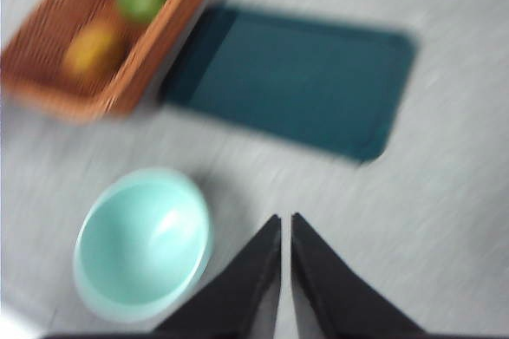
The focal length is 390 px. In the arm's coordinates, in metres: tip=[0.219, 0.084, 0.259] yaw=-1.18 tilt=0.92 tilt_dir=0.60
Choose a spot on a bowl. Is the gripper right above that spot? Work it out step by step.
Bowl: at (143, 243)
Spot straight below the gripper: (359, 309)
Gap right in the image ≈ -0.206 m
Gap up in the image ≈ 0.063 m
Image right, in the arm's axes = (cos(yaw), sin(yaw)) = (cos(-1.18), sin(-1.18)) = (0.381, -0.925)
Image up, in the arm's axes = (-sin(yaw), cos(yaw)) = (0.925, 0.381)
Move = gap right × image right + gap up × image up = -0.206 × (0.381, -0.925) + 0.063 × (0.925, 0.381) = (-0.020, 0.215) m
Goal = tip + move = (0.219, 0.084) + (-0.020, 0.215) = (0.199, 0.299) m
Length of the move = √((-0.020)² + 0.215²) = 0.216 m
Lined up (within 0.02 m)? 0.216 ≥ 0.02, so no
